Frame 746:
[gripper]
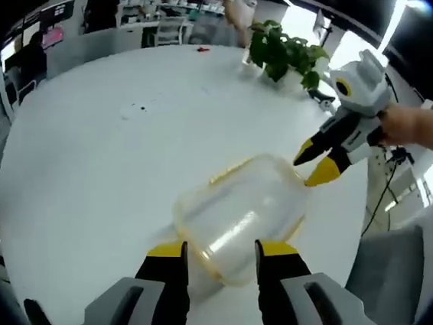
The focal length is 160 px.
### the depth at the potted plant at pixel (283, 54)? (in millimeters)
468 millimetres from the camera.

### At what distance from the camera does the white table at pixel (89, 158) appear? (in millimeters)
About 240 millimetres.

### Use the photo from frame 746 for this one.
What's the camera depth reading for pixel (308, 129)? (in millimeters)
474 millimetres from the camera.

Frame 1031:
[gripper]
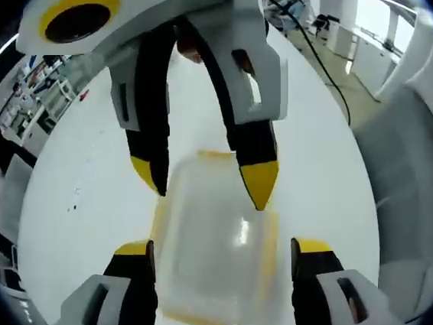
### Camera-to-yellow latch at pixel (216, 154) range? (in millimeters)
Around 266 millimetres.

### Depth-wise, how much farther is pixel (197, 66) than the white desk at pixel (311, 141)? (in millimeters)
About 202 millimetres.

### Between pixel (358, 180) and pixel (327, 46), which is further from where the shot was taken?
Pixel (327, 46) is the farther one.

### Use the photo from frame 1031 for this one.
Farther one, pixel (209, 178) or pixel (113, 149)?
It would be pixel (113, 149).

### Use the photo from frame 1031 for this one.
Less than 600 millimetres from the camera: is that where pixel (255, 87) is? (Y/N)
Y.

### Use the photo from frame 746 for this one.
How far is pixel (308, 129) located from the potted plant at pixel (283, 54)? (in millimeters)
I get 296 millimetres.

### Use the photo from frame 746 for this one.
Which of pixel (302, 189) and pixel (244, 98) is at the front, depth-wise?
Pixel (302, 189), by the look of it.

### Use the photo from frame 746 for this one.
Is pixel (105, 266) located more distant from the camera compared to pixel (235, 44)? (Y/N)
N.

